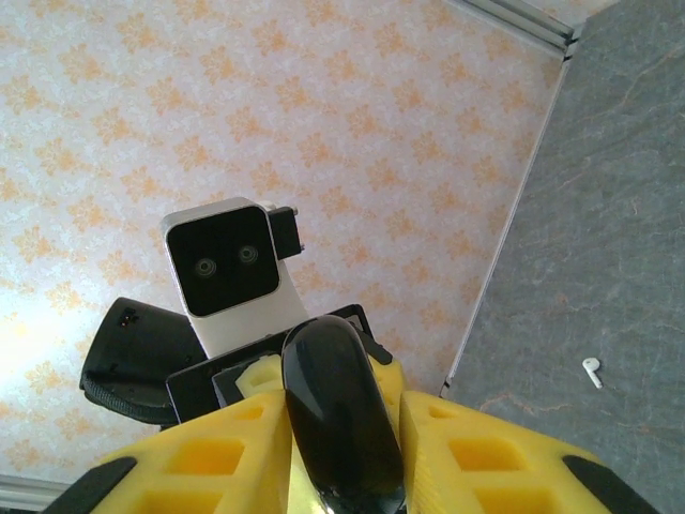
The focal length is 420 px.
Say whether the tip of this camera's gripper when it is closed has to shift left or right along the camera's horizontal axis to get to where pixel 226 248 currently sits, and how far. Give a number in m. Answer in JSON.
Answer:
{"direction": "left", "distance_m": 0.050}

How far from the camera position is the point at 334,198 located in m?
0.726

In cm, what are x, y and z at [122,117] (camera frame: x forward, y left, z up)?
(64.2, 34.7, 21.1)

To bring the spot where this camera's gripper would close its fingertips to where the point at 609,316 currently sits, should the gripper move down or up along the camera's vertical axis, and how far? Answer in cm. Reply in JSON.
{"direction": "down", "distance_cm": 3.5}

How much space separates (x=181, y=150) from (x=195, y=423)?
26.24 inches

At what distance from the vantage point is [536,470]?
6.0 centimetres

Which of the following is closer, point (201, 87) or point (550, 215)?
point (550, 215)

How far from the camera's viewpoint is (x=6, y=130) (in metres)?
0.618

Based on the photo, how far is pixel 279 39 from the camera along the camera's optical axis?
66.6 cm

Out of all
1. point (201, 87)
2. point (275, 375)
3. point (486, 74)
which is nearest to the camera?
point (275, 375)

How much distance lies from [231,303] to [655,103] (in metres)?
0.556

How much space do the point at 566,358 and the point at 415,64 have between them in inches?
20.42

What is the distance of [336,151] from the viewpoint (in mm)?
713

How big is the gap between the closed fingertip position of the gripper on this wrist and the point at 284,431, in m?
0.019

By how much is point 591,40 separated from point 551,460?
0.761 metres

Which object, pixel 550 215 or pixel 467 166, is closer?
pixel 550 215

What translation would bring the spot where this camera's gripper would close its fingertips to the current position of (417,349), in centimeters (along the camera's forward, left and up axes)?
(71.1, -13.6, -14.9)

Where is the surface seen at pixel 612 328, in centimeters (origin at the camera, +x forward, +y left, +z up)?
(45.8, -29.4, -8.2)

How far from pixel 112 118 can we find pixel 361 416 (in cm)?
70.8

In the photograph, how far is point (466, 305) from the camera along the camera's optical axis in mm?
808

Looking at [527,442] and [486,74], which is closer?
[527,442]

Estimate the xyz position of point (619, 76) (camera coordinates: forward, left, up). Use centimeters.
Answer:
(55.9, -36.7, 23.9)

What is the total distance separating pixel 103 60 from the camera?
62.5cm

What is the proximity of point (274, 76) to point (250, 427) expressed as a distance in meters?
0.687

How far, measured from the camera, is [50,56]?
61.2 cm

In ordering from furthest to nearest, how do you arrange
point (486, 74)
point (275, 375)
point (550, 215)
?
point (486, 74)
point (550, 215)
point (275, 375)

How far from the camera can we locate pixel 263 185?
2.295 ft
